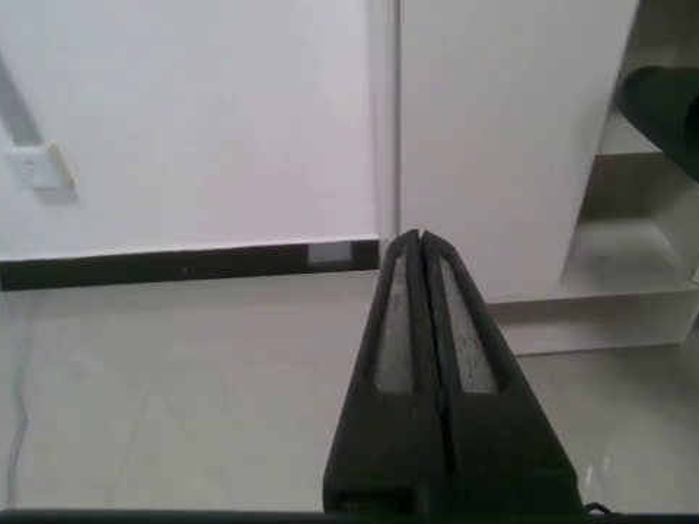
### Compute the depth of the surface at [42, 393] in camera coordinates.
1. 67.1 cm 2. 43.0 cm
1

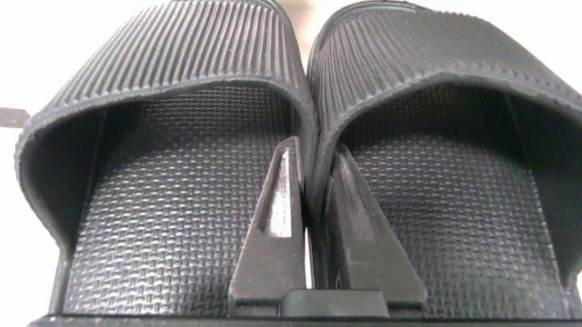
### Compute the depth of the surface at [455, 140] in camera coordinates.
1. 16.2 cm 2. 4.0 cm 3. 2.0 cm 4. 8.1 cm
1

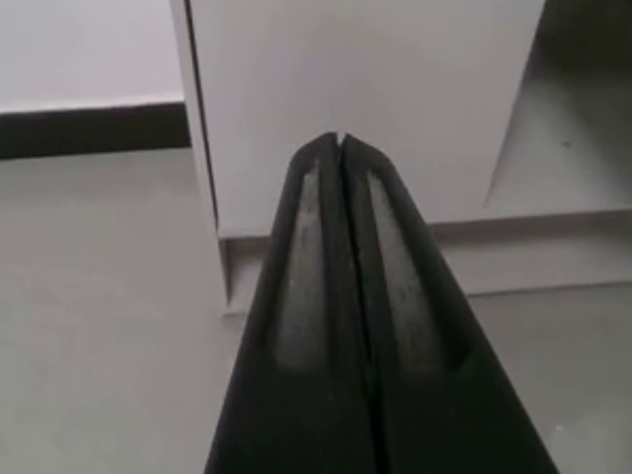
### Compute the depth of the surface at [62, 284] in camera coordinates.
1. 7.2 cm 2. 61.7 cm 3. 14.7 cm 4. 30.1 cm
2

